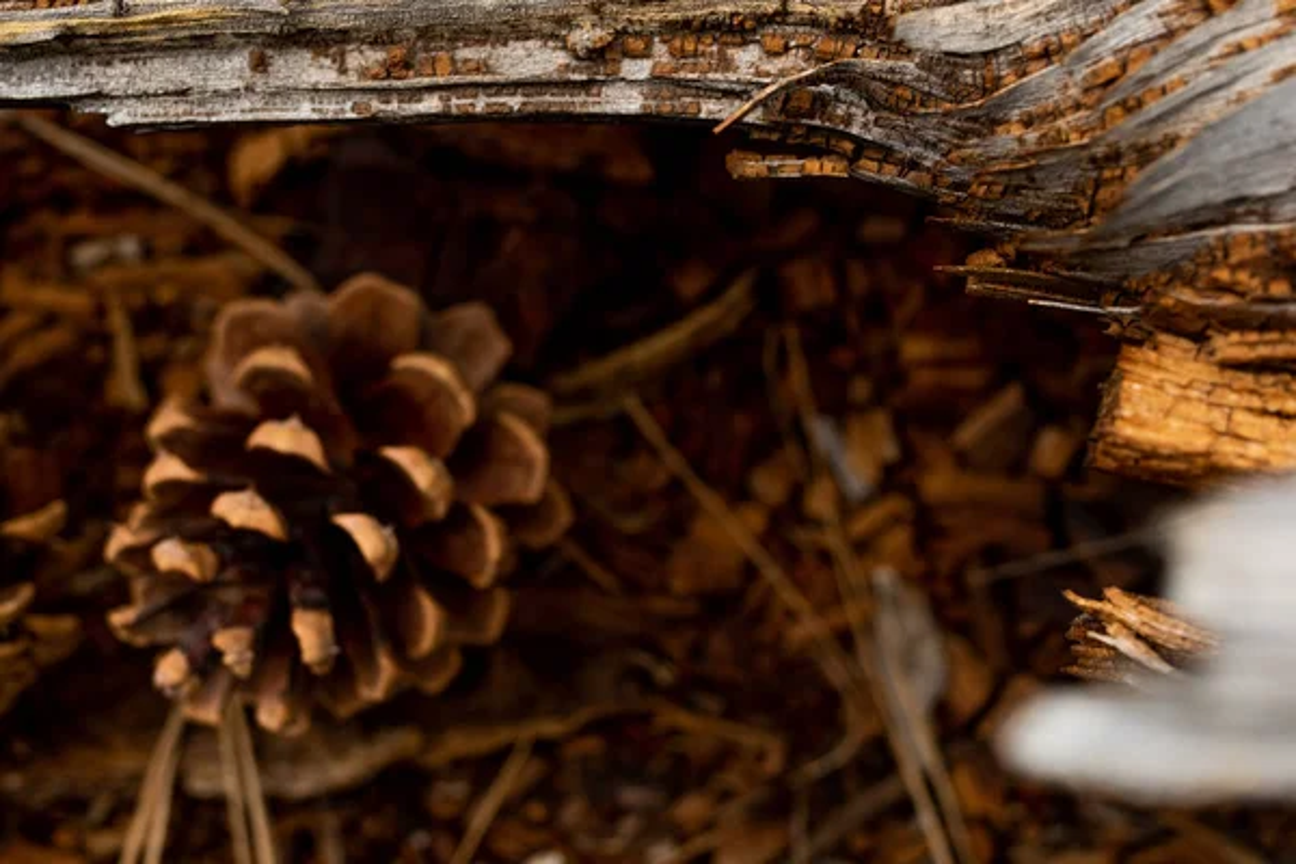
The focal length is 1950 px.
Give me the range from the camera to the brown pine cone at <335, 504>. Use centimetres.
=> 25.8 centimeters
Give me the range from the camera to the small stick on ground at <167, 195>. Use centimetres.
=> 29.4 centimeters
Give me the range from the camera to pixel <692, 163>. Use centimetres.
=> 27.9 centimeters
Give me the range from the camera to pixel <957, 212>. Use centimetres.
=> 22.1 centimeters
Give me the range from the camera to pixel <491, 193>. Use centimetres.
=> 28.8 centimeters
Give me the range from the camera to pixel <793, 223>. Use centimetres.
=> 29.0 centimeters
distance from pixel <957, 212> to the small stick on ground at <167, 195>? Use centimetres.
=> 13.1 centimeters
